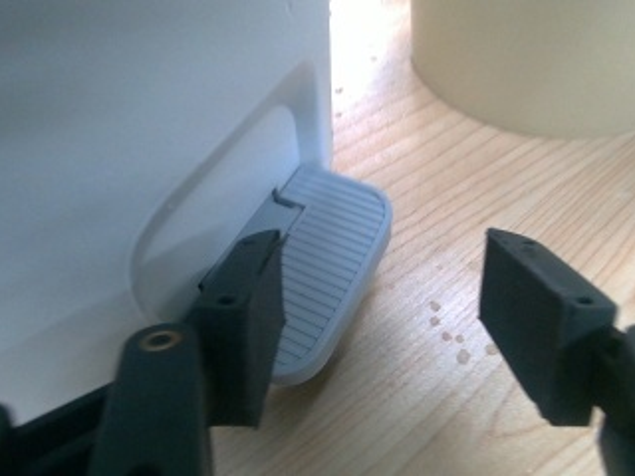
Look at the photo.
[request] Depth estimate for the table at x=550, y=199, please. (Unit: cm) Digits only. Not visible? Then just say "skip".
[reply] 16.8
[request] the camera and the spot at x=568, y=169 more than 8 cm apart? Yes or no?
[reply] Yes
